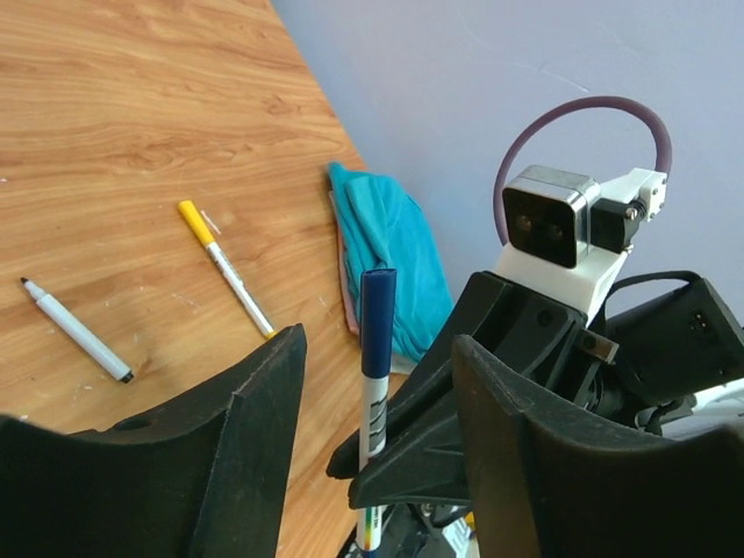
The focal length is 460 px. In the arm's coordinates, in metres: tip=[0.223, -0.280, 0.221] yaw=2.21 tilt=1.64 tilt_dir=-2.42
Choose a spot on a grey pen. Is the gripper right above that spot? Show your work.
Grey pen: pixel (76, 333)
Where the gripper would land: (88, 491)
Offset right in the picture ≈ -0.051 m
Offset up in the picture ≈ 0.076 m
Picture right, in the arm's axes = (cos(yaw), sin(yaw)) = (cos(2.21), sin(2.21)) = (-0.597, 0.803)
Picture up, in the arm's axes = (-sin(yaw), cos(yaw)) = (-0.803, -0.597)
Move = offset right × picture right + offset up × picture up = -0.051 × (-0.597, 0.803) + 0.076 × (-0.803, -0.597) = (-0.031, -0.086) m
Goal = tip + move = (0.223, -0.280) + (-0.031, -0.086) = (0.192, -0.366) m
Length of the move = √((-0.031)² + (-0.086)²) = 0.091 m
Lined up (within 0.02 m)? 0.091 ≥ 0.02, so no
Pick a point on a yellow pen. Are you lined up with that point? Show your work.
Yellow pen: pixel (227, 270)
Where the gripper would land: (88, 491)
Offset right in the picture ≈ 0.023 m
Offset up in the picture ≈ 0.191 m
Picture right, in the arm's axes = (cos(yaw), sin(yaw)) = (cos(2.21), sin(2.21)) = (-0.597, 0.803)
Picture up, in the arm's axes = (-sin(yaw), cos(yaw)) = (-0.803, -0.597)
Move = offset right × picture right + offset up × picture up = 0.023 × (-0.597, 0.803) + 0.191 × (-0.803, -0.597) = (-0.167, -0.096) m
Goal = tip + move = (0.223, -0.280) + (-0.167, -0.096) = (0.056, -0.376) m
Length of the move = √((-0.167)² + (-0.096)²) = 0.193 m
Lined up (within 0.02 m)? 0.193 ≥ 0.02, so no
